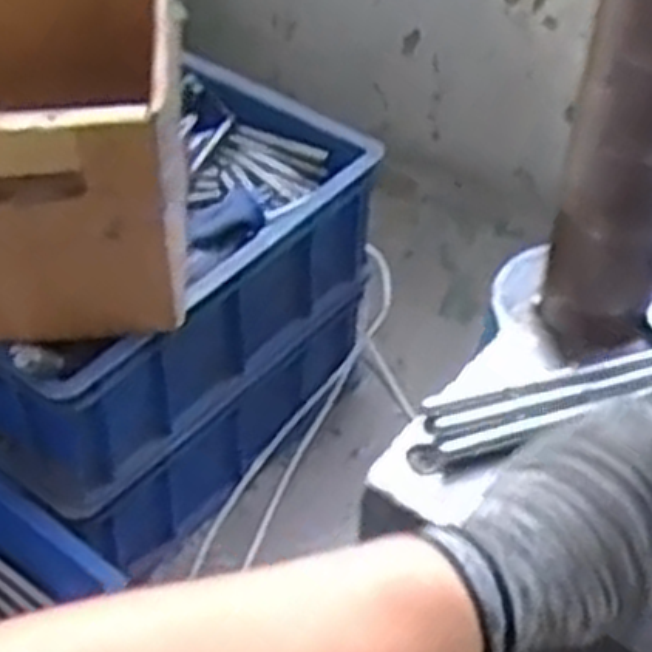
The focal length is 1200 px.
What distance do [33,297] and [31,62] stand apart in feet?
0.853

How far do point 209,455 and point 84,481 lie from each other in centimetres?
15.4

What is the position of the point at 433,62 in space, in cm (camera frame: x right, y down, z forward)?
(12.5, -30.9, 142.4)

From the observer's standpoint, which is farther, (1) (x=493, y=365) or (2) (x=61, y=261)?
(2) (x=61, y=261)

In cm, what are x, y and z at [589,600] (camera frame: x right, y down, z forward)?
(10.6, 11.1, 48.8)

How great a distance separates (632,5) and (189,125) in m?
0.668

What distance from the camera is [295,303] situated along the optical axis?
3.530ft

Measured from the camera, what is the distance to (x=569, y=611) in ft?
1.595

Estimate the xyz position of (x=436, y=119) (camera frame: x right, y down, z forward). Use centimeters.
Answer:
(13.2, -24.8, 145.7)

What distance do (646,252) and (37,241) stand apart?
0.417m

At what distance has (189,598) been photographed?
17.49 inches

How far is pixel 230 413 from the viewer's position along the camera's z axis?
1078mm

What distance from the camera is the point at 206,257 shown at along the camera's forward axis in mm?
989

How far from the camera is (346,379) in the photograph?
1.185 m

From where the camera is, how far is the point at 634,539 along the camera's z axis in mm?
495

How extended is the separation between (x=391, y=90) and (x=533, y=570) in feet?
3.450

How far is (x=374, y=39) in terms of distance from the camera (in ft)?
4.762

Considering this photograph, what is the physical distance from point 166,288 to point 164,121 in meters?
0.130

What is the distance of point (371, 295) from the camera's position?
1166 mm
